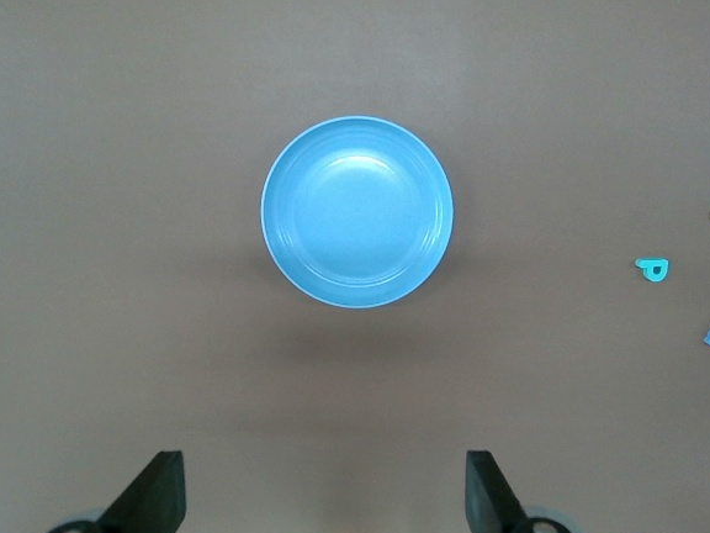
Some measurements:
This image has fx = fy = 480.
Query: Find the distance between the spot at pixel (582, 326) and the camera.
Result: Estimated at 0.541m.
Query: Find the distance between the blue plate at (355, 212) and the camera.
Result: Estimated at 0.513m.
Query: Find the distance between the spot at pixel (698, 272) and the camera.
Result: Estimated at 0.524m.
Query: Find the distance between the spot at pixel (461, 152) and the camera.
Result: Estimated at 0.503m.
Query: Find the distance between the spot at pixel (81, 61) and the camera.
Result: Estimated at 0.491m.
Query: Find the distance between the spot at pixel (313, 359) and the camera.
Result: Estimated at 0.557m.
